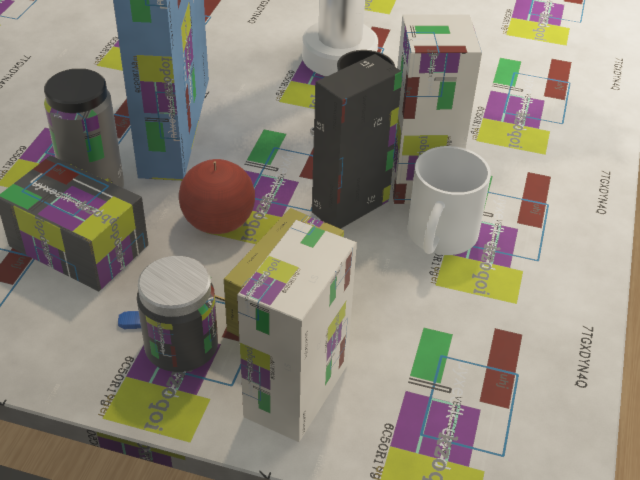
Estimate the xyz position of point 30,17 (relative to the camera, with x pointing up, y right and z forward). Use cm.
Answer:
(31.9, -41.5, 134.5)

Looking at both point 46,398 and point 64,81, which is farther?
point 64,81

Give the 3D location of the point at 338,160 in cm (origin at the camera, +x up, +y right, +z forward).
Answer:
(8.2, 1.9, 97.2)

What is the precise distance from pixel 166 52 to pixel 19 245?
0.257 meters

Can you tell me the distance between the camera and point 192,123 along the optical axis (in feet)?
3.718

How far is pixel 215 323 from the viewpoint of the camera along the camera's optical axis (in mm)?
888

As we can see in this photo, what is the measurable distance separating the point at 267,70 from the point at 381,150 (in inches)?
12.48

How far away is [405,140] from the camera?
101.4cm

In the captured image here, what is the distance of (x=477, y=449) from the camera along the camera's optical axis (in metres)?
0.845

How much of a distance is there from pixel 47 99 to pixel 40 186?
9.0 cm

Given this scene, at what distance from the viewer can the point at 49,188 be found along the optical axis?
0.974 metres

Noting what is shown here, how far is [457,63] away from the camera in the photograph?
0.948 meters

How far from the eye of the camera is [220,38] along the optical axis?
1319mm

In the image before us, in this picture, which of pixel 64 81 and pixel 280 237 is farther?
pixel 64 81

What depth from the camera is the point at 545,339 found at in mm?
940

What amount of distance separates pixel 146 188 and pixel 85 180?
11.1 cm

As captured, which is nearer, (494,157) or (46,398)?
(46,398)
